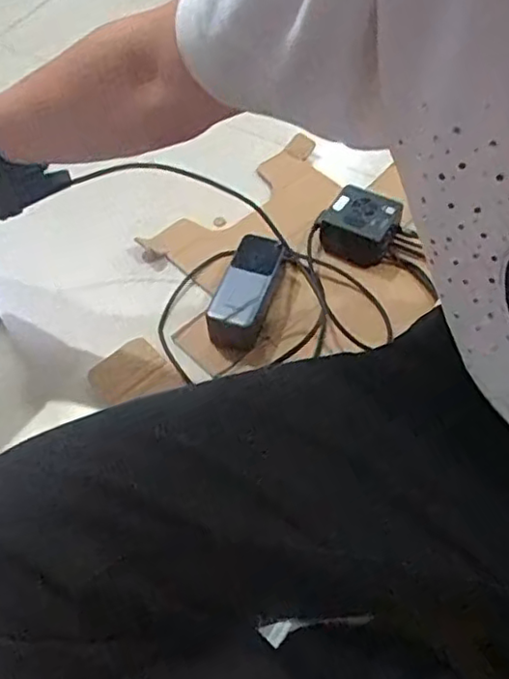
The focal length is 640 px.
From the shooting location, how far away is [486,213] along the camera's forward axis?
332mm

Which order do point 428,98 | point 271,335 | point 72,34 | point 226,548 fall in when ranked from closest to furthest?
point 428,98
point 226,548
point 271,335
point 72,34

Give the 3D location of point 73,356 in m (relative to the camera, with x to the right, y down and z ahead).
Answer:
(-0.213, 0.020, 0.747)

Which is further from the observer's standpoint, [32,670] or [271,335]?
[271,335]

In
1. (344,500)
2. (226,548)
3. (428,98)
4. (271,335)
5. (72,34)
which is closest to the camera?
(428,98)

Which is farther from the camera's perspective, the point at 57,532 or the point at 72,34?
the point at 72,34

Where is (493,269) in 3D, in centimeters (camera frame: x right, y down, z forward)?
(13.1, -3.8, 35.4)

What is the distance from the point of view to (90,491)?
1.102ft

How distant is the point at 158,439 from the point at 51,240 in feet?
1.598

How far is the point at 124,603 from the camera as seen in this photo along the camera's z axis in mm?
338

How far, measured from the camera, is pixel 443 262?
373 millimetres

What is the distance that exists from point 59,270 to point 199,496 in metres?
0.510

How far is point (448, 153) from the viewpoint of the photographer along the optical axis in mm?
314

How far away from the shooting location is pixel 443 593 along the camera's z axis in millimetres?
396

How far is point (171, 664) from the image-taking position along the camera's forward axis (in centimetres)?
34.7

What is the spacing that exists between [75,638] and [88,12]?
121.1cm

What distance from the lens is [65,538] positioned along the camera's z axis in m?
0.328

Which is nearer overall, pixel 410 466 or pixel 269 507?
pixel 269 507

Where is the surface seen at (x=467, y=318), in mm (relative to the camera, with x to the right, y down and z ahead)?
(129, -13, 387)

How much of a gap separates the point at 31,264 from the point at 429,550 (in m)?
0.578

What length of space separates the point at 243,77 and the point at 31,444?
25.2 centimetres

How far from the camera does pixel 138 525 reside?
0.344 meters

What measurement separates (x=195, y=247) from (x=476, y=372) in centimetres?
46.7
